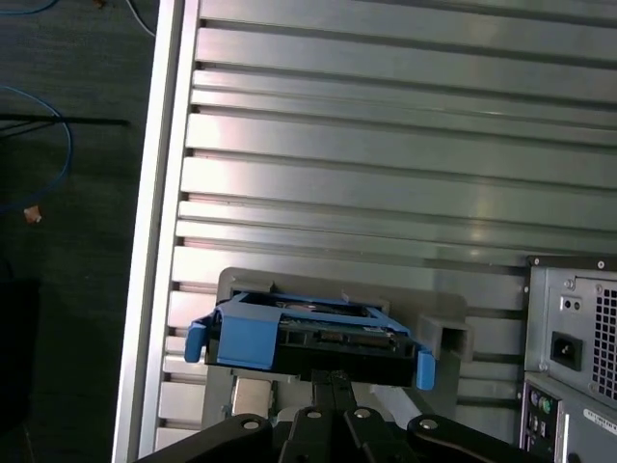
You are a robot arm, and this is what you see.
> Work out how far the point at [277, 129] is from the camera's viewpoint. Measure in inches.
13.4 in
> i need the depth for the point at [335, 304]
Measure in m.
0.303 m
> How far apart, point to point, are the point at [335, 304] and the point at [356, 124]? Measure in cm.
16.1 cm
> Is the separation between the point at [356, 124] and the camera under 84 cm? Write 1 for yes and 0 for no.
1
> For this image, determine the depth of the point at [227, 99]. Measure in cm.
34.2 cm
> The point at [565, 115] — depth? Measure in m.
0.348 m
